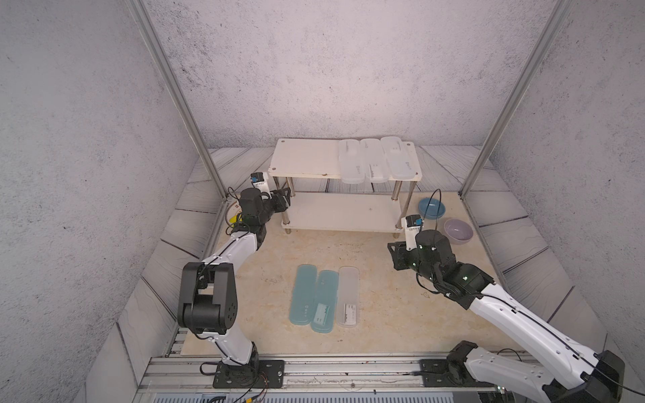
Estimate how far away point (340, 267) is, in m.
0.976
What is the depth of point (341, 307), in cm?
86.1
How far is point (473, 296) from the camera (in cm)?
49.3
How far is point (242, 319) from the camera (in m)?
0.857
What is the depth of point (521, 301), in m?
0.908
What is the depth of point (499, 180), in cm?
101.6
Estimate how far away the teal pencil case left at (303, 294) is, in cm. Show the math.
Endpoints: (299, 325), (307, 264)
True size ≈ 22.1 cm
Size in pixels = √((307 - 299)² + (325 - 264)²) = 62 px
Focal length ≈ 250 px
Depth = focal length · true size / size in pixels = 250 · 22.1 / 62 = 89.1 cm
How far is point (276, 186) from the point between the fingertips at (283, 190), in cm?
4.1
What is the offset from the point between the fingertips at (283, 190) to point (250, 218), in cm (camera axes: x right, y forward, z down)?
-5.8, -19.4, 9.6
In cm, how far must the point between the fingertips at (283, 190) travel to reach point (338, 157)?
23.0
